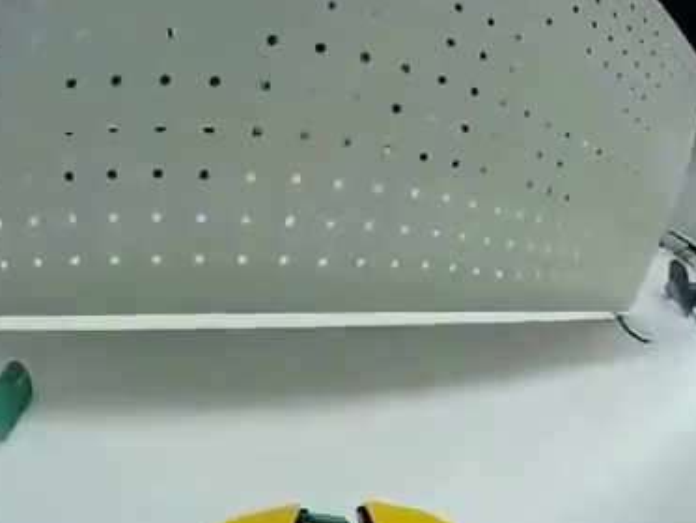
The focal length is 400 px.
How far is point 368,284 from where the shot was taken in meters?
0.273

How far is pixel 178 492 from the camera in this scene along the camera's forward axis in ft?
0.440

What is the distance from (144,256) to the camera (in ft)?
0.685

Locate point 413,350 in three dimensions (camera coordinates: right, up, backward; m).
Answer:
(0.046, -0.061, -0.270)

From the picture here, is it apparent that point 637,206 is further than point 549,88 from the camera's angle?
Yes

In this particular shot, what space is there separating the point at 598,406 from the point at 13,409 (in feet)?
1.271

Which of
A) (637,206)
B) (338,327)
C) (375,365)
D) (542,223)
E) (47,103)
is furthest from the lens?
(637,206)

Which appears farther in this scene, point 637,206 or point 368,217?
point 637,206

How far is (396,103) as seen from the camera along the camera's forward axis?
0.220 metres

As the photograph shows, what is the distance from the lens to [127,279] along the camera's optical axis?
0.210 metres

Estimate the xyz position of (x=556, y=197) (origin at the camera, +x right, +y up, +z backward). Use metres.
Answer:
(0.175, 0.059, -0.297)

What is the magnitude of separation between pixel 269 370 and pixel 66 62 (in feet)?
0.687

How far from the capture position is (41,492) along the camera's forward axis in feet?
0.355

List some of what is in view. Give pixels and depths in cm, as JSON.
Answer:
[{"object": "white perforated mounting plate", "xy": [297, 105], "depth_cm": 20.2}, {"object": "white table", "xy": [502, 424], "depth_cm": 21.6}]

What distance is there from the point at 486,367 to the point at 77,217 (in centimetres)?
28.7

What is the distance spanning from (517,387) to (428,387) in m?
0.075

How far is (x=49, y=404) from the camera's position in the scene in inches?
5.94

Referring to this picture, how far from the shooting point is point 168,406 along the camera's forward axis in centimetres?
17.6
